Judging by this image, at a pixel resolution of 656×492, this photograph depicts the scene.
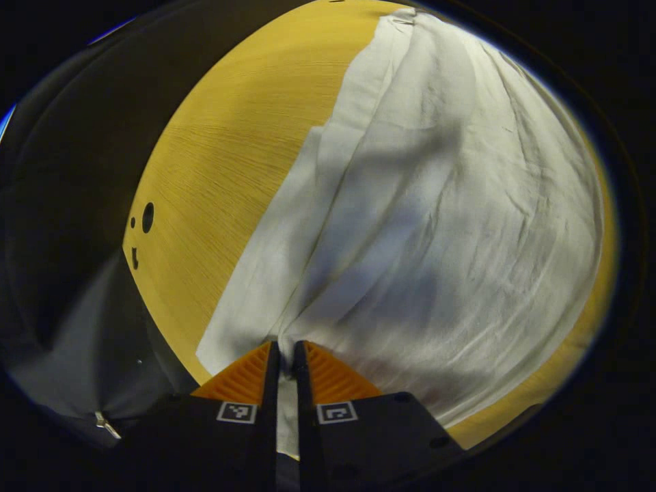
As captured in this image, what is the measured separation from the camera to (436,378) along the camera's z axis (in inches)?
3.72

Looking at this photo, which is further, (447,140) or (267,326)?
(267,326)

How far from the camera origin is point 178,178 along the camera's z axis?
0.216m

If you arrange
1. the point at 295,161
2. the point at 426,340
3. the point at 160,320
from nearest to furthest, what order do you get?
the point at 426,340 < the point at 295,161 < the point at 160,320

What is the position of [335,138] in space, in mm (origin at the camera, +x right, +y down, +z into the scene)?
(8, -82, 131)

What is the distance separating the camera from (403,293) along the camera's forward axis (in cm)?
10.9

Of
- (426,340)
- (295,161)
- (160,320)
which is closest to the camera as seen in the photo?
(426,340)

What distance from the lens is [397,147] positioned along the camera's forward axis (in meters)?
0.116

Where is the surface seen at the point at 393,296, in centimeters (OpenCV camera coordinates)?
(3.6, 3.0, 11.1)

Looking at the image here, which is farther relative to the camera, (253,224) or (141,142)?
(141,142)

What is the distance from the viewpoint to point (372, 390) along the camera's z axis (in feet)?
0.267

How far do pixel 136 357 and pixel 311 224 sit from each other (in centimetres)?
55.7

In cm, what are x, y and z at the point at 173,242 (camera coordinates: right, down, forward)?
(-17.7, -0.6, 20.8)

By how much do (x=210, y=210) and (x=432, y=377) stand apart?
230 mm

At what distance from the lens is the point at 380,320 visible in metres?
0.112

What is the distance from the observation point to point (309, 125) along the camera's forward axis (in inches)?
5.54

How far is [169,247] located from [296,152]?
0.198 m

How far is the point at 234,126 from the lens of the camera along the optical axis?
17.8cm

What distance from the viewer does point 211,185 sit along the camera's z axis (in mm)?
183

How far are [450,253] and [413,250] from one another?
0.021 metres

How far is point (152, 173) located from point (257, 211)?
289mm

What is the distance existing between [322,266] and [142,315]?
516 mm

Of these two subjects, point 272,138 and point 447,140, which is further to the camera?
point 272,138
